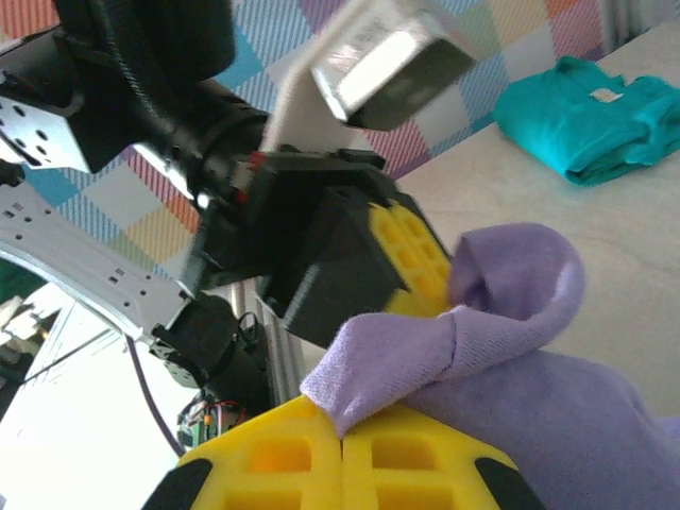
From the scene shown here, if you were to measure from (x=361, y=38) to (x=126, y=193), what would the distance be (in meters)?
0.635

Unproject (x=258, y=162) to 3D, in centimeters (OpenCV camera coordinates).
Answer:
(-2.5, -3.1, 13.6)

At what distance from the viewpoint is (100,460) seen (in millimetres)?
560

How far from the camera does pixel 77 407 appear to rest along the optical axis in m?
0.689

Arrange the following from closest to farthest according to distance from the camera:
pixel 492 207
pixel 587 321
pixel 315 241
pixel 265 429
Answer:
pixel 265 429
pixel 315 241
pixel 587 321
pixel 492 207

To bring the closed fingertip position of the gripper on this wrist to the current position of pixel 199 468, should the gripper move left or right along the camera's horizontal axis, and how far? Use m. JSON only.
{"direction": "left", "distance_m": 0.022}

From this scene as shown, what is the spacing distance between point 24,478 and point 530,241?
0.790 m

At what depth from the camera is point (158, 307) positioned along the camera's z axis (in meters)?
0.417

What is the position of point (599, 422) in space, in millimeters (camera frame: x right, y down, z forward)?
(56, 35, 88)

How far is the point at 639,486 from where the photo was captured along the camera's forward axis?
8.6 centimetres

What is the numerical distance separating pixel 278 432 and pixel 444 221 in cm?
51.9

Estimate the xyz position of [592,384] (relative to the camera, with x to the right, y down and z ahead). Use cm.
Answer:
(5.7, 2.8, 9.2)

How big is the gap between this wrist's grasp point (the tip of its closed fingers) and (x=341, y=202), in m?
0.077

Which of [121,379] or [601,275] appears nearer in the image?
[601,275]

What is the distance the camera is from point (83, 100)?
190mm

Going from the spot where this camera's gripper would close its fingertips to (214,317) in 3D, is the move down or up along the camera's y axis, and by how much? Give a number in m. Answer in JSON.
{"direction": "down", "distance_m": 0.029}

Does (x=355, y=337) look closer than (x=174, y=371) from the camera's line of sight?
Yes

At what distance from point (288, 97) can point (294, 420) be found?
0.372ft

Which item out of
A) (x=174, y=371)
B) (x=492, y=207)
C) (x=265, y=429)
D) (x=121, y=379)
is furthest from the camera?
(x=121, y=379)

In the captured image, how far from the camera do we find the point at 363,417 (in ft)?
0.241

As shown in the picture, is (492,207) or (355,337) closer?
(355,337)

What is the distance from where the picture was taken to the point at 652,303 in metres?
0.348

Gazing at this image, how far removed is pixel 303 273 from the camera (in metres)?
0.162

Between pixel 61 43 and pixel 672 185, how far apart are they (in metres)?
0.522

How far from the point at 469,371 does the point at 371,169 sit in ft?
0.362

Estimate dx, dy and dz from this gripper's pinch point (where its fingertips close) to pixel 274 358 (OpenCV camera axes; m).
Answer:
(-0.078, 0.094, 0.435)

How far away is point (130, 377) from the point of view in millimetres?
672
